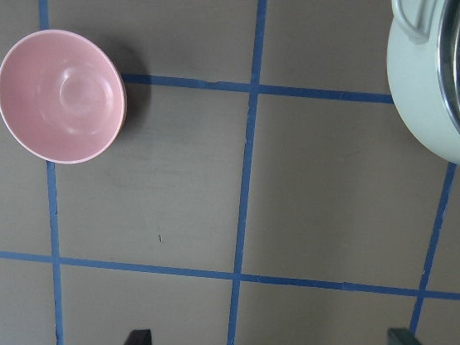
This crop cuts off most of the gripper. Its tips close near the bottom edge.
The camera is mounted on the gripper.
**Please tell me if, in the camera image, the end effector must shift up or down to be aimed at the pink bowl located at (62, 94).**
up

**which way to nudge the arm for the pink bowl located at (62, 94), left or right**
left

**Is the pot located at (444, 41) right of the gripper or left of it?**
right

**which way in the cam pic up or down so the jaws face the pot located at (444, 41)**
up

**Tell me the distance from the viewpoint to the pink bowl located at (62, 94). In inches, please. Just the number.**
17.1

